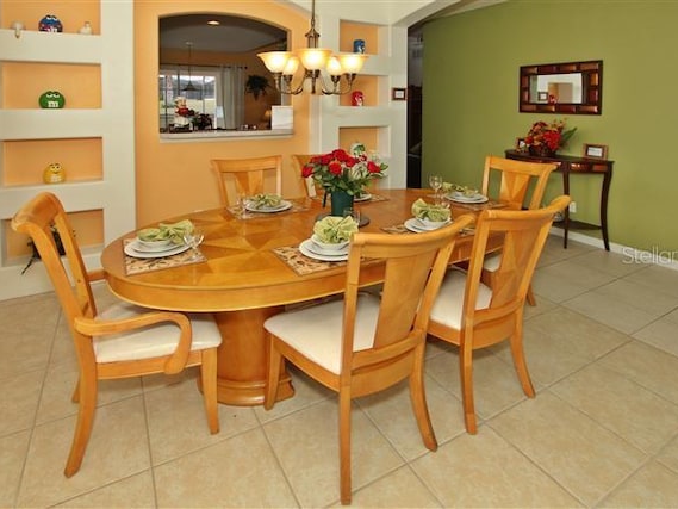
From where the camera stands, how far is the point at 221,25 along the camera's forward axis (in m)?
7.13

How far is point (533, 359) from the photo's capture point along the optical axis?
8.79 ft

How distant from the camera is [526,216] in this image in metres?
1.81

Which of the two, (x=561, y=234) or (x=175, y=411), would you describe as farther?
(x=561, y=234)

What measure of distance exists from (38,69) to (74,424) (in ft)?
8.44

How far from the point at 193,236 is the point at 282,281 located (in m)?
0.53

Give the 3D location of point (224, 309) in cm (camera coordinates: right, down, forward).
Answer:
(-39, 19, 167)

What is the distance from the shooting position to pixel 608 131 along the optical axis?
4530 millimetres

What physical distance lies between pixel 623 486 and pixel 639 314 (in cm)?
182

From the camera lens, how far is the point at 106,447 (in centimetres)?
197

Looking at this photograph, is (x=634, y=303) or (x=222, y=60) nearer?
(x=634, y=303)

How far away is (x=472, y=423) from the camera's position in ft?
6.82

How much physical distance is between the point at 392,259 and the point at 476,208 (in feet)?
4.83

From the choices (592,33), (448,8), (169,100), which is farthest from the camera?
(169,100)

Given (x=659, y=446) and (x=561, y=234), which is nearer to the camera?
(x=659, y=446)

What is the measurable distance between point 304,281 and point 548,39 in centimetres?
449

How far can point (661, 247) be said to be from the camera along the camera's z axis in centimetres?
429

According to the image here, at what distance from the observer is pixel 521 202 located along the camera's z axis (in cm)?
309

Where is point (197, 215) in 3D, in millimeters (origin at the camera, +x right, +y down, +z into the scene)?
(-754, -209, 2626)

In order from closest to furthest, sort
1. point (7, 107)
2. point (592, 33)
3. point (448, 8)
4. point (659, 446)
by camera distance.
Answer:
point (659, 446) → point (7, 107) → point (592, 33) → point (448, 8)

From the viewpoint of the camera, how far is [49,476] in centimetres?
181

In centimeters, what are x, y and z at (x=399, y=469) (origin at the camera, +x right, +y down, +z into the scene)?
(23, 81, 186)

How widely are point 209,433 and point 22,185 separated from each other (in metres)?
2.52
